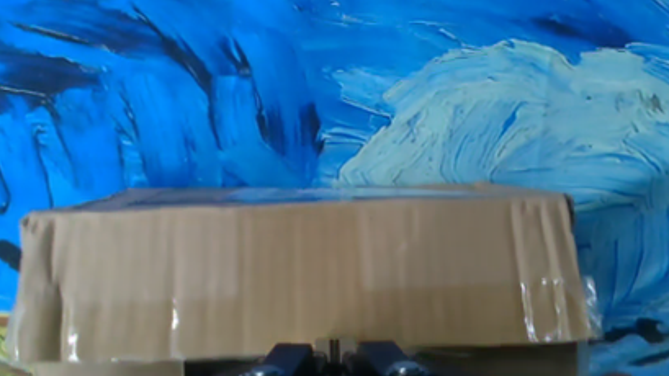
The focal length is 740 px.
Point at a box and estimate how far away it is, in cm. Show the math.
Location: (177, 277)
Opposite edges: (12, 317), (578, 268)
Size in pixels = √((578 - 12)² + (317 - 268)²) = 568 px
Physical size ≈ 20.7 cm
Distance from the camera = focal length × physical size / size in pixels = 740 × 20.7 / 568 = 27.0 cm
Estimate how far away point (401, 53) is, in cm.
42.5
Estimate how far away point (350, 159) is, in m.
0.423
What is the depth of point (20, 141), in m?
0.420
